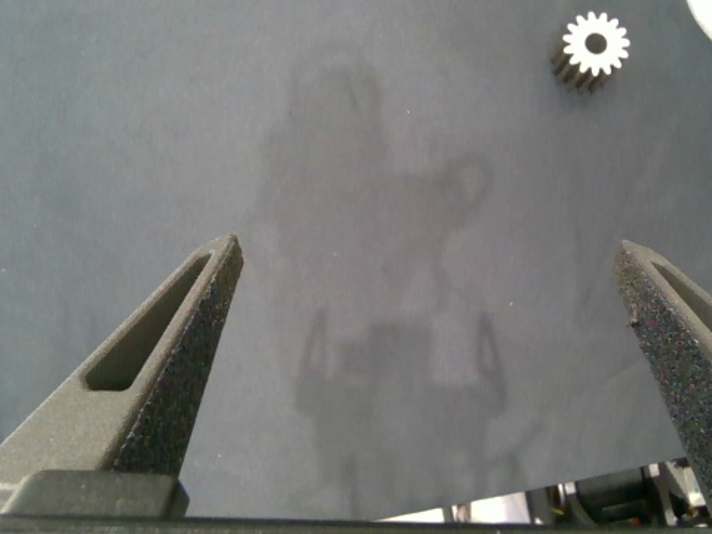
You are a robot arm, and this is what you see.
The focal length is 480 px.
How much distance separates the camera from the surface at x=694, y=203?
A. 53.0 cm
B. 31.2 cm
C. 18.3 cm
B
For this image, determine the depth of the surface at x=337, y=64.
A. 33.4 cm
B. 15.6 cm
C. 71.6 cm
A
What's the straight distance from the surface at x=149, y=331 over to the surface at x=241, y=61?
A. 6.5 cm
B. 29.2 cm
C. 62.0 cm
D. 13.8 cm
B
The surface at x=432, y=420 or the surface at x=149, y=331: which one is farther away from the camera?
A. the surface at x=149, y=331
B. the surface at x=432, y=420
B
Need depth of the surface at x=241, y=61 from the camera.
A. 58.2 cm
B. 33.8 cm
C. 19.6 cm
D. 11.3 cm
B
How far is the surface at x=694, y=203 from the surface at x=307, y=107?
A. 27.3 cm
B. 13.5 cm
A
